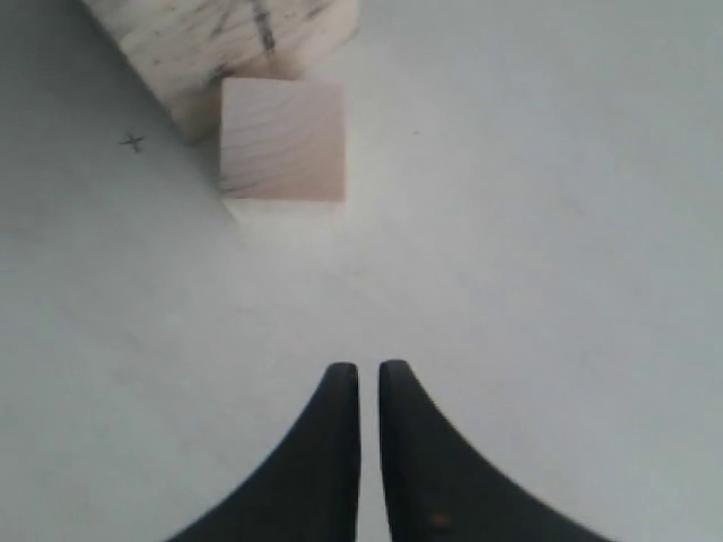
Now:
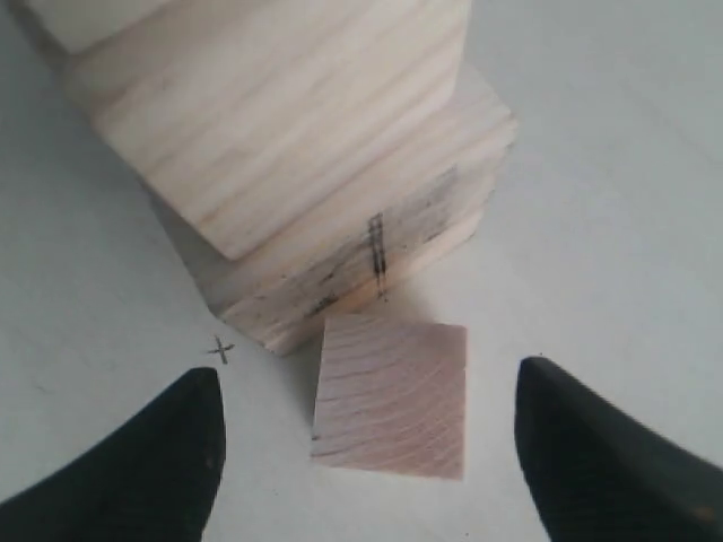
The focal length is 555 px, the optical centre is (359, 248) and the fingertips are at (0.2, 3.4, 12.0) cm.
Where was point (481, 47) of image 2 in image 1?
out of view
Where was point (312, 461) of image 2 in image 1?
[222, 198]
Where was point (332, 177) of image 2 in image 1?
out of view
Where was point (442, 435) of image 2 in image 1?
[327, 170]
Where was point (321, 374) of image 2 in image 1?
[224, 128]
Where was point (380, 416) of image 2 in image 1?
[276, 159]
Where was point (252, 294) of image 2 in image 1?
[146, 25]
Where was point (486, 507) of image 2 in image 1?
[370, 249]
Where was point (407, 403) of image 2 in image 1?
[298, 148]
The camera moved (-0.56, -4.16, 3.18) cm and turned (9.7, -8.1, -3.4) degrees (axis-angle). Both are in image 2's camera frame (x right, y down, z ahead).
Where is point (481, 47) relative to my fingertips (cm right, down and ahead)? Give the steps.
In image 1: out of view, so can't triangulate
Estimated depth ≈ 22.0 cm
Right of the camera = (x − centre x) × depth ÷ focal length = (481 − 359) × 22.0 ÷ 555 = 4.8 cm
Down from the camera = (y − centre y) × depth ÷ focal length = (47 − 248) × 22.0 ÷ 555 = -8.0 cm
Offset = (right, down, depth) − fingertips = (4.8, -8.0, 22.0) − (0.2, 3.4, 12.0) = (4.6, -11.4, 10.0) cm
Between the fingers? no
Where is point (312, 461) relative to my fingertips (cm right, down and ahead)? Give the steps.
In image 1: (222, 198)
Lens distortion: small
With the camera's turn undone = (222, 198) rotated by (-9.7, 8.1, 3.4) degrees = (304, 287)
Shift in y = 287 − 461 = -174 px
Pixels from centre = 287 − 248 = 39 px
Depth = (focal length × move down − pixels from centre × move ahead) ÷ shift = (555 × (-4.16) − 39 × 3.18) ÷ (-174) = (-2308.8 − 124.02) ÷ (-174) = -2432.82 ÷ (-174) = 14.0 cm
Right of the camera = (x − centre x) × depth ÷ focal length = (312 − 359) × 14.0 ÷ 555 = -1.2 cm
Down from the camera = (y − centre y) × depth ÷ focal length = (461 − 248) × 14.0 ÷ 555 = 5.4 cm
Offset = (right, down, depth) − fingertips = (-1.2, 5.4, 14.0) − (0.2, 3.4, 12.0) = (-1.4, 2.0, 2.0) cm
Between the fingers? no
